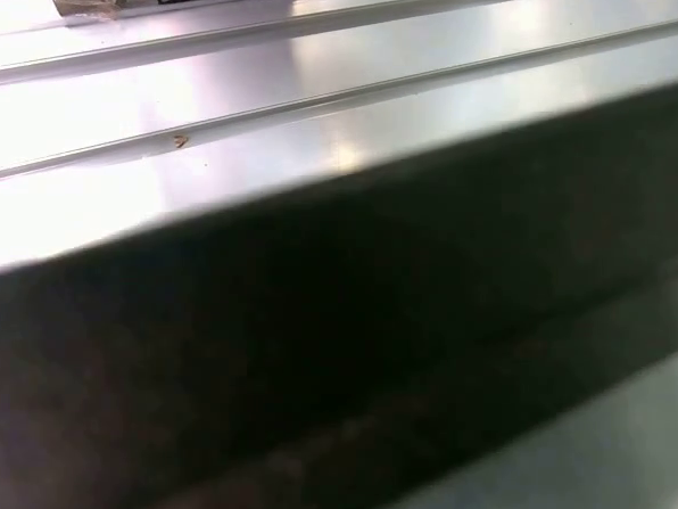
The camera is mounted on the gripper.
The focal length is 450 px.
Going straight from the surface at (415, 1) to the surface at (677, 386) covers 23.3 centimeters.
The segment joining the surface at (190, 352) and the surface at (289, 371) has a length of 3.9 centimeters.
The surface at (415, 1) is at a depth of 22.9 centimeters.
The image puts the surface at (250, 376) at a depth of 17.3 centimeters.
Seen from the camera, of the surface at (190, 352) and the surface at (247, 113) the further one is the surface at (247, 113).
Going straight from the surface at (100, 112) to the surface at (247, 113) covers 6.0 centimeters.
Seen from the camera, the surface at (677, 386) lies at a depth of 22.2 centimeters.
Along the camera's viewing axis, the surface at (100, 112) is 18.2 centimeters out.
